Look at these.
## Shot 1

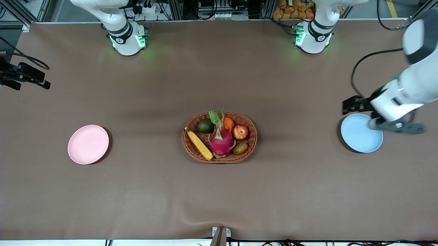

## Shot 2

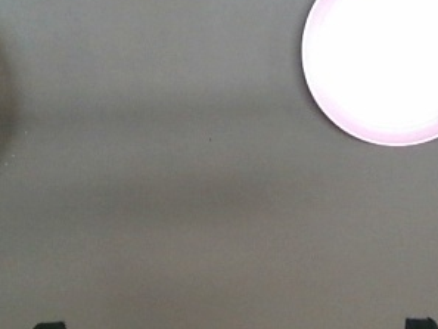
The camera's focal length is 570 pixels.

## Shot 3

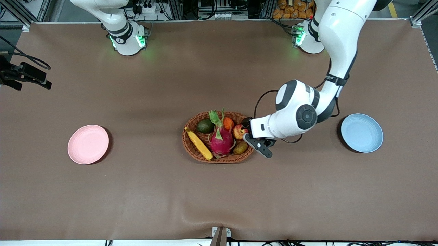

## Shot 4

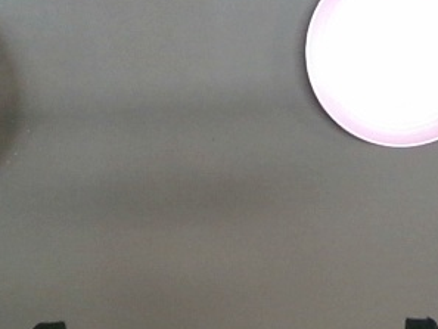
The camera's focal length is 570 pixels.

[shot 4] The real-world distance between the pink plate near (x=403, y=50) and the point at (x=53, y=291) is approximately 49.1 cm.
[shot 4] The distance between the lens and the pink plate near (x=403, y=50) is 56.6 cm.
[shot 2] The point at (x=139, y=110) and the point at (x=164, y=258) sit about 17.6 cm from each other.
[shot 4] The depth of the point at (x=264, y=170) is 63.4 cm.
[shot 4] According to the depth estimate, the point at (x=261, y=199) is 64.2 cm from the camera.
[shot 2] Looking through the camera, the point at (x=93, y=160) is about 66.6 cm away.
